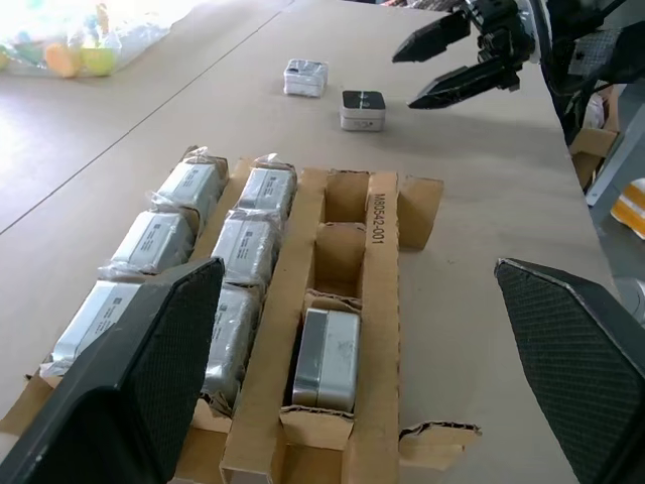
Does the spot at (297, 430) lie beyond 0.072 meters of the camera? Return a boolean. True
Taking the spot at (350, 354) as the closer one, how much farther is the spot at (160, 139), in m? Use a full sentence. The spot at (160, 139) is more remote from the camera than the spot at (350, 354) by 0.18 meters.
What's the camera's distance to the spot at (165, 153), in m? Use a full sentence. The camera is separated from the spot at (165, 153) by 0.32 meters.
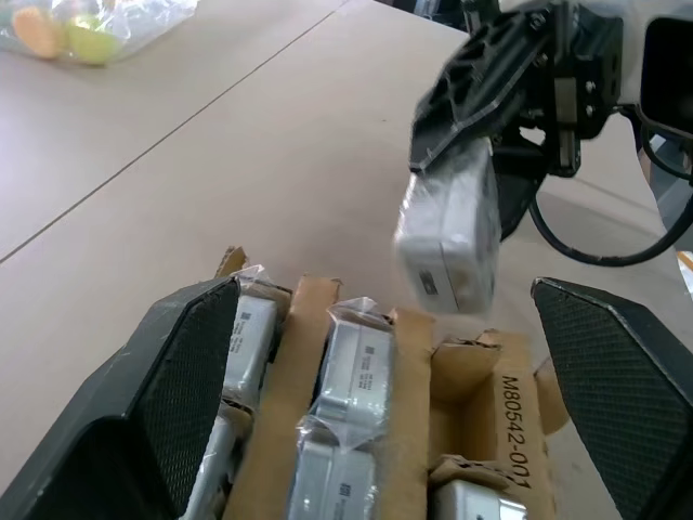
Does the spot at (602, 408) lie beyond 0.1 meters of the camera? Return a boolean. False
Taking the spot at (611, 388) as the closer one, how much farther is the spot at (466, 163), in m? Use a full sentence. The spot at (466, 163) is more remote from the camera than the spot at (611, 388) by 0.05 meters.
What's the camera's distance to the spot at (31, 215), in m? Use a full sentence. The camera is separated from the spot at (31, 215) by 0.22 meters.
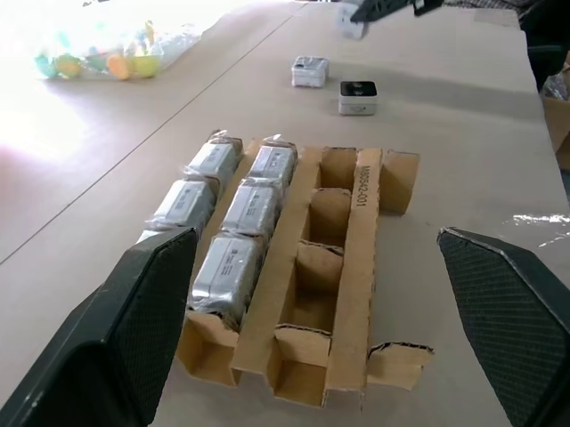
Does the spot at (179, 240) lie beyond 0.035 meters of the camera? Return a boolean. True
Taking the spot at (170, 312) as the closer one, how much farther is the spot at (208, 390), in m? Use a full sentence. The spot at (208, 390) is more remote from the camera than the spot at (170, 312) by 0.10 meters.
What's the camera's distance to the spot at (263, 321), in m? Use a full sentence. The camera is separated from the spot at (263, 321) by 0.17 meters.
